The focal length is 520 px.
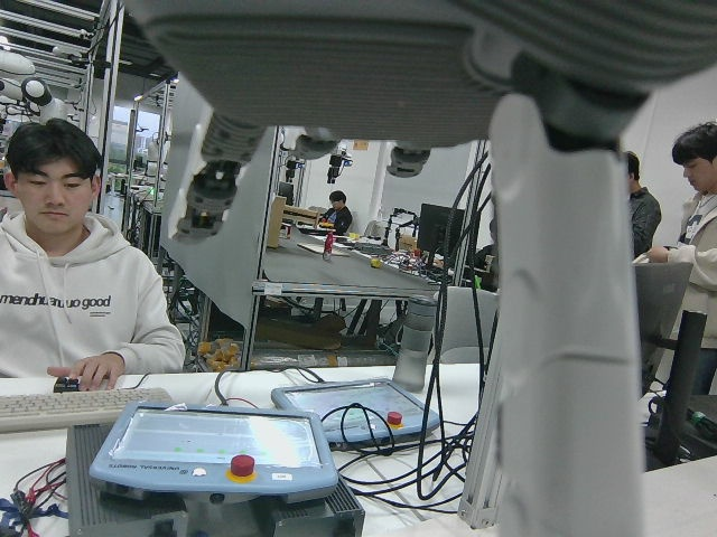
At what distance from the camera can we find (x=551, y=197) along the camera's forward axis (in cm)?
7.2

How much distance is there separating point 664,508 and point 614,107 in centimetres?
88.3

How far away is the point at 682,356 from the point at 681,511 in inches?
14.68

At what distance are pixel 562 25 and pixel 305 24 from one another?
1.46 inches

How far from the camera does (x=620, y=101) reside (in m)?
0.07

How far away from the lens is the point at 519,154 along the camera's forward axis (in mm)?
76

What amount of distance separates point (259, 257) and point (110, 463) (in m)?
1.75

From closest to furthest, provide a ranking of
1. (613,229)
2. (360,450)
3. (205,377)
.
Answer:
1. (613,229)
2. (360,450)
3. (205,377)

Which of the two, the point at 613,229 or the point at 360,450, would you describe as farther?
the point at 360,450

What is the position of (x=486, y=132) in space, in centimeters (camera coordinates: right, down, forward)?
(2.5, -2.7, 10.3)

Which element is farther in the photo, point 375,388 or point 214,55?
point 375,388

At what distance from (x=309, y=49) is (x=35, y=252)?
4.559 ft

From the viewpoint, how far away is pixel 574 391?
7.1 centimetres

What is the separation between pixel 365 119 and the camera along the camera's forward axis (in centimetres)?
10.2

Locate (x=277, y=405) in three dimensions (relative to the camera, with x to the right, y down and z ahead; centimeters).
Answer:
(-16.7, 28.0, 103.7)

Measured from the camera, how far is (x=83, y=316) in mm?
1256

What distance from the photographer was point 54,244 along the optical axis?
126.7 centimetres

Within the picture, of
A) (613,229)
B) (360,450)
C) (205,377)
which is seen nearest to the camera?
(613,229)

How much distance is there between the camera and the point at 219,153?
156 millimetres

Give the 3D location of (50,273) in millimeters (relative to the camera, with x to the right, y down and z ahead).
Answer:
(-745, 18, 1244)

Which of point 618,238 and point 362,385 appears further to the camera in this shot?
point 362,385

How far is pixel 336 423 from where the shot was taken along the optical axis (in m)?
0.94

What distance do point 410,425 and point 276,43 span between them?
38.42 inches
